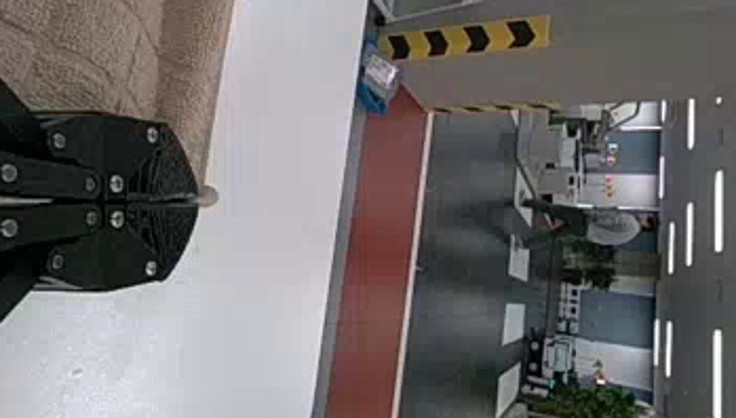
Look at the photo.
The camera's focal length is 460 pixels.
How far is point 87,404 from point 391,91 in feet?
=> 7
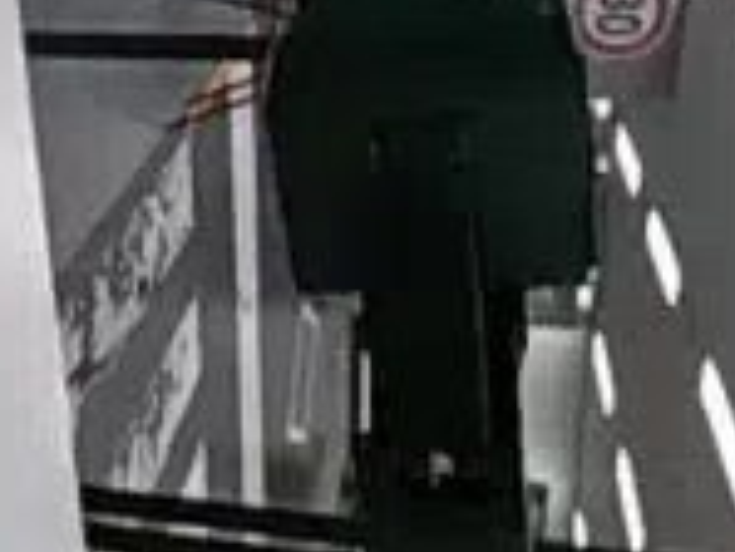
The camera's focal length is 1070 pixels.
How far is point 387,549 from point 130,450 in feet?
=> 12
